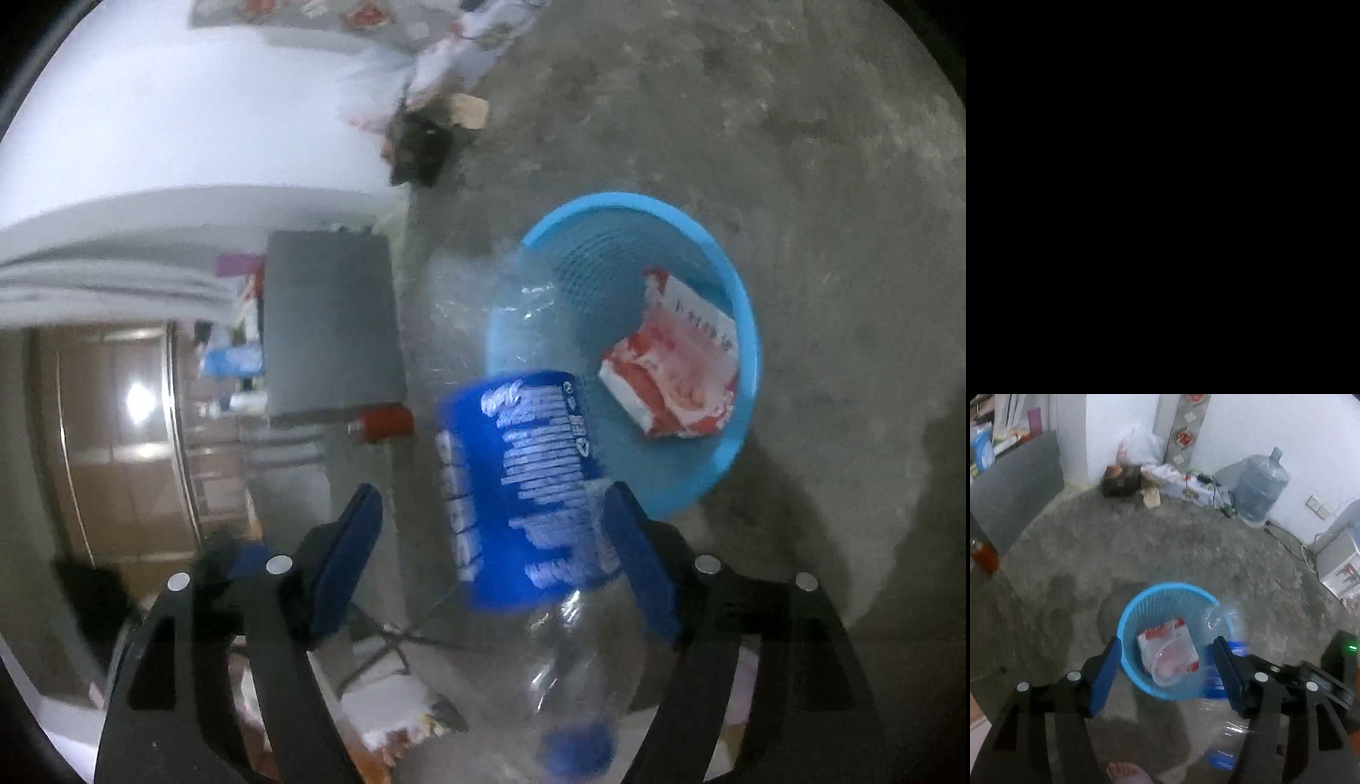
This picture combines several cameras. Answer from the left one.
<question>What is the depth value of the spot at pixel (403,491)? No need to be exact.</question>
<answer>112 centimeters</answer>
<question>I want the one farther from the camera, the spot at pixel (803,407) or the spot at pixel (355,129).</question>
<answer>the spot at pixel (355,129)</answer>
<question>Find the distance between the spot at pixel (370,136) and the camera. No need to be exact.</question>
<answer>86 centimeters</answer>
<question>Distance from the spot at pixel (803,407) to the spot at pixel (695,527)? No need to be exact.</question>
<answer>20 centimeters</answer>
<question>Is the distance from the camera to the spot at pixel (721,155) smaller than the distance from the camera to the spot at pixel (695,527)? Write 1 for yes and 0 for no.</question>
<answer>1</answer>
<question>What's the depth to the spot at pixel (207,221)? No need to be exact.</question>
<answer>80 centimeters</answer>
